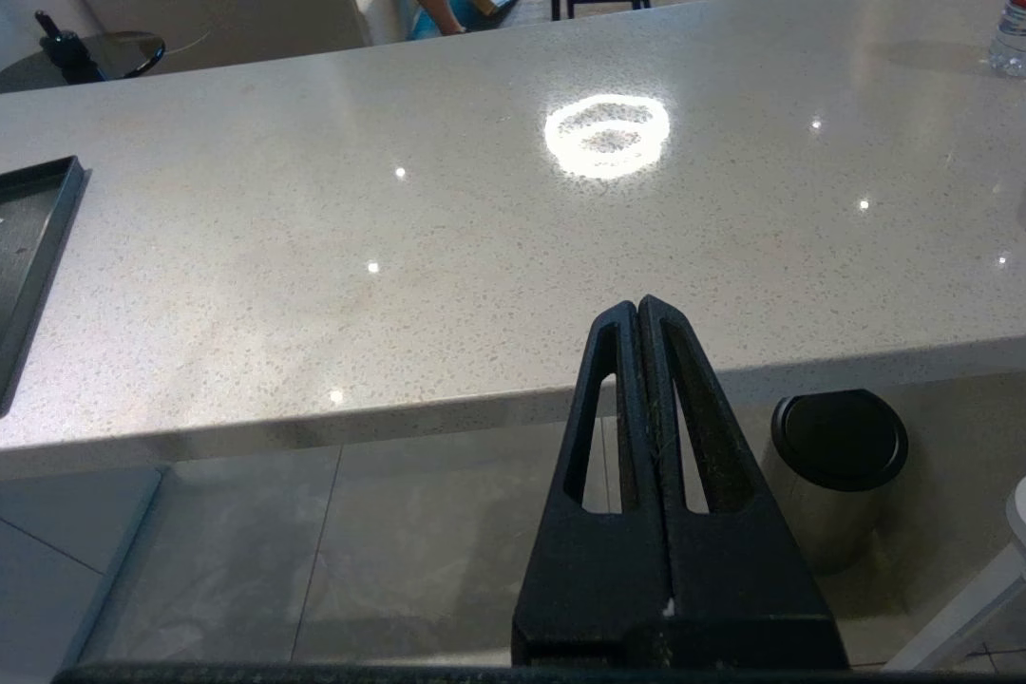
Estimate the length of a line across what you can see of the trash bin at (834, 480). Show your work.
Actual size ~ 15.7 cm
Edges: (792, 488), (900, 470)
Size in pixels = sqrt((900 - 792)**2 + (488 - 470)**2) = 109 px
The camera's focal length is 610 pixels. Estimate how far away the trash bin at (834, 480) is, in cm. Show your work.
Distance = focal length * actual size / size in pixels = 610 * 15.7 / 109 = 87.9 cm
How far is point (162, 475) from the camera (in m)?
1.332
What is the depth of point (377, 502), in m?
1.246
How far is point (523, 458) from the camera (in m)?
1.281
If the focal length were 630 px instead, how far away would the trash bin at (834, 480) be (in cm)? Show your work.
Distance = focal length * actual size / size in pixels = 630 * 15.7 / 109 = 90.7 cm
